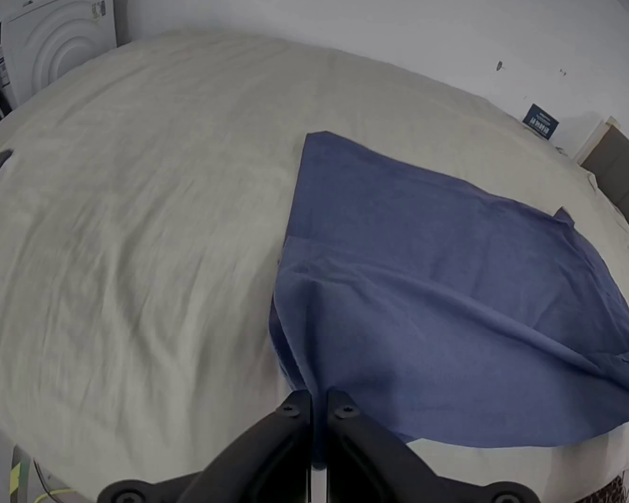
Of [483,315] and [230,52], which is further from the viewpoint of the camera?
[230,52]

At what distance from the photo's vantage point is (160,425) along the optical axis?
0.13m

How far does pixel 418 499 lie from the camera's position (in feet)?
0.13

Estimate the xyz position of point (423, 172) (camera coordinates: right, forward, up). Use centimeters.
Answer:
(14.0, 32.2, 10.6)

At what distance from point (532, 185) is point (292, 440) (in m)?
0.62

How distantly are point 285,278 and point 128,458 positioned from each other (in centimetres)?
17.1

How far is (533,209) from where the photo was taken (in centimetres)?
33.6

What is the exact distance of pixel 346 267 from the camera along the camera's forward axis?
20.6 cm

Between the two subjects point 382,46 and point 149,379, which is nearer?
point 149,379

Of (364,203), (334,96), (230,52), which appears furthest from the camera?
(230,52)

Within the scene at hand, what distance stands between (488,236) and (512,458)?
0.793 ft

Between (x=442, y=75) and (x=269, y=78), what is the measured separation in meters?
0.78

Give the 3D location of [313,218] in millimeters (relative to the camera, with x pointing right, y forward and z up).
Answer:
(-1, 245, 31)

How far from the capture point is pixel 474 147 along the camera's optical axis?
44.4 centimetres

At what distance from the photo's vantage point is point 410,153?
1.167 ft

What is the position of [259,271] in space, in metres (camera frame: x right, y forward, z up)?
(-0.044, 0.207, -0.015)

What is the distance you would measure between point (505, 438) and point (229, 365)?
235 millimetres

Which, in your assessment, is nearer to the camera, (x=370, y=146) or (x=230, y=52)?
(x=370, y=146)

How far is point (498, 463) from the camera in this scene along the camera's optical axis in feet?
0.47

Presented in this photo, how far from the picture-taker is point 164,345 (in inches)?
6.28

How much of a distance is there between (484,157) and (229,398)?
0.54 m

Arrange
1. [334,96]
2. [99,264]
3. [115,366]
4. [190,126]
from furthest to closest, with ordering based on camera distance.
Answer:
[334,96], [190,126], [99,264], [115,366]

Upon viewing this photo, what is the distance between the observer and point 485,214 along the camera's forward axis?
0.30 meters
